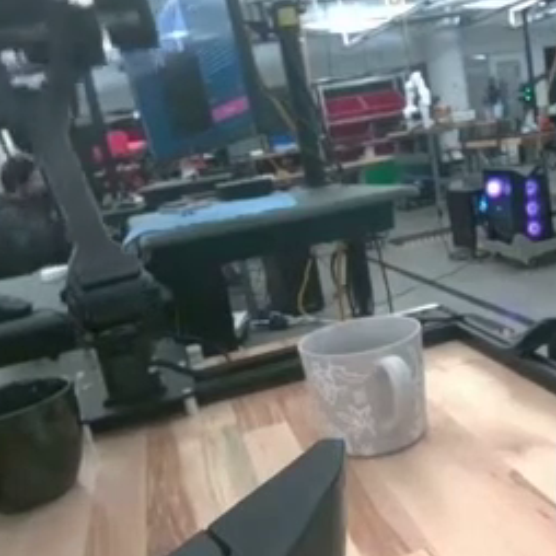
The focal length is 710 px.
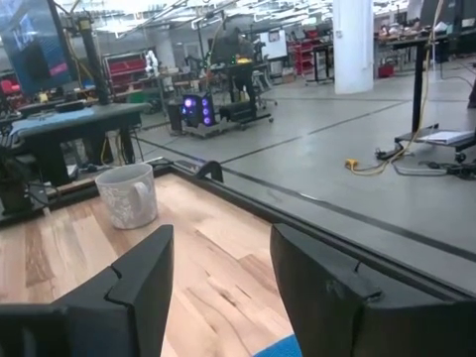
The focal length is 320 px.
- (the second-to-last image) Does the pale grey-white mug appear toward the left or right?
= right
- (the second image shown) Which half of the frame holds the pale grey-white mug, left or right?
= left
